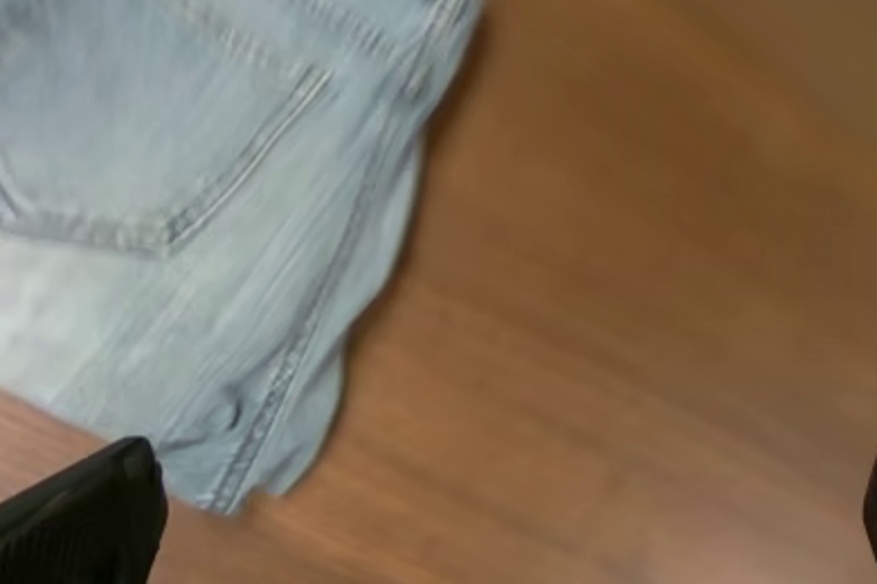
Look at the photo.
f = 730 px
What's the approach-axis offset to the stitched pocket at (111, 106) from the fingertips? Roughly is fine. 9in along the approach axis.
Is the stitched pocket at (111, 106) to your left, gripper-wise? yes
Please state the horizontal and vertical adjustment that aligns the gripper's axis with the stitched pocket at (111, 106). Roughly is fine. It's 7in to the left and 1in down in the gripper's frame.
